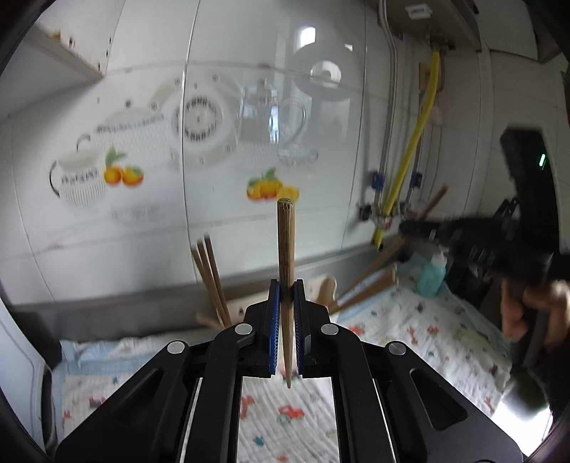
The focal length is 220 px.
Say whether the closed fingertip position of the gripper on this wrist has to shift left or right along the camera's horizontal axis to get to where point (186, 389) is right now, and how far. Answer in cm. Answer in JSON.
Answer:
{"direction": "left", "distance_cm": 3.4}

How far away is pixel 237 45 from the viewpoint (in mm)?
231

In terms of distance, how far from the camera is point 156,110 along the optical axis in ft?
0.744

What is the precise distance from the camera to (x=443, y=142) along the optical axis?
19.30 inches

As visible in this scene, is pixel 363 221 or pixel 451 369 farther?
pixel 363 221

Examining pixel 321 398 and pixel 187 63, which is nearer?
pixel 187 63

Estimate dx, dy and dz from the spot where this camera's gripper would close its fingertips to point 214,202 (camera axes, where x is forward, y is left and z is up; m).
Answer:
(0.197, 0.114, 0.078)

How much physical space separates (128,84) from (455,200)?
0.780m

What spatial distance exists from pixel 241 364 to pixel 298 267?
37.8cm

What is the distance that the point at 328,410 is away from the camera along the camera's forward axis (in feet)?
0.852

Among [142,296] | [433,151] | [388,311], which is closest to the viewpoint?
[142,296]

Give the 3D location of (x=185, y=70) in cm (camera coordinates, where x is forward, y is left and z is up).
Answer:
(21.9, 14.1, 22.1)

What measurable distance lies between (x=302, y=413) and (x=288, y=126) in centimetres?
46.4

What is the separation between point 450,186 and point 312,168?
0.451 meters

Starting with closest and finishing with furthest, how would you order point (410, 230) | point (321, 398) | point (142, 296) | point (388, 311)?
point (410, 230) → point (321, 398) → point (142, 296) → point (388, 311)

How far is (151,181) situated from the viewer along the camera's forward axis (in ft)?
0.873

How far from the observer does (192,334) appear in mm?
356

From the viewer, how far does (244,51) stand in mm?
241

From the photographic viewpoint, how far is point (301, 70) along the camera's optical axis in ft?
0.961

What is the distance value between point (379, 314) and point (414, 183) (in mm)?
338

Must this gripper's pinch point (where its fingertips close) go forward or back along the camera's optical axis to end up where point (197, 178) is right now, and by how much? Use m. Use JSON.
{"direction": "forward", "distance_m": 0.168}

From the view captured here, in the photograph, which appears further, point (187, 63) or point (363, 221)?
point (363, 221)

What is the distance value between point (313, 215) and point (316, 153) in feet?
0.401

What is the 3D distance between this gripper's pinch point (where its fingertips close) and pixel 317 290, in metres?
0.258

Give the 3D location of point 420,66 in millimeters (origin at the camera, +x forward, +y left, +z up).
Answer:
(395, -369, 456)

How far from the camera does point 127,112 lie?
0.205 metres

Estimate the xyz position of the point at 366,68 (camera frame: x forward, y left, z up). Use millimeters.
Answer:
(339, -161, 333)
